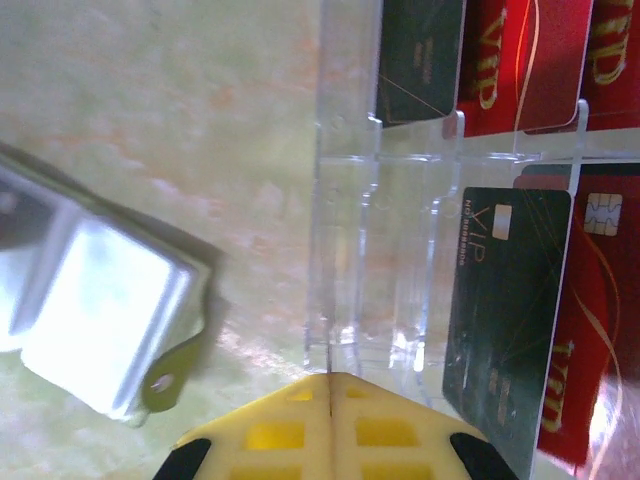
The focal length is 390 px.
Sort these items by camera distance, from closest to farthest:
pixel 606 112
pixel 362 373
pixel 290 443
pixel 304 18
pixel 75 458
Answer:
pixel 290 443, pixel 606 112, pixel 304 18, pixel 362 373, pixel 75 458

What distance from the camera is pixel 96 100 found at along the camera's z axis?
0.683 ft

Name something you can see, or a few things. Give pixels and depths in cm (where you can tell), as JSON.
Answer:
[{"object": "credit cards", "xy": [505, 300], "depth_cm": 12.3}, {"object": "clear rack", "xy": [395, 250]}]

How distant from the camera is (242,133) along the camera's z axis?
20.2 centimetres

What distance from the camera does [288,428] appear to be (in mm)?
72

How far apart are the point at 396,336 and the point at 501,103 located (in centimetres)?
12.9

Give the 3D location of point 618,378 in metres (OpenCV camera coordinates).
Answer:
(0.078, 0.036, 0.102)

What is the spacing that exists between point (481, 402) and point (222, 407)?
6.01 inches

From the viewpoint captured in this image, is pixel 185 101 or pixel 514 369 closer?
pixel 514 369

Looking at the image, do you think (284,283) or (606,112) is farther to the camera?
(284,283)

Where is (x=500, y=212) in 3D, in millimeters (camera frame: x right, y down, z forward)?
(58, -9, 126)

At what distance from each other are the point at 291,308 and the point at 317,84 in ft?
0.386

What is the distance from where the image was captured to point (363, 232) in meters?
0.203

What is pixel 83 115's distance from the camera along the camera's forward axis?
0.689 feet

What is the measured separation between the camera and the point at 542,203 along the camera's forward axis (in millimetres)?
111

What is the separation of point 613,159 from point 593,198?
1.1 centimetres

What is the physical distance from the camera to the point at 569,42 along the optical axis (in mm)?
100

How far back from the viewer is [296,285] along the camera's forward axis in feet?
0.691
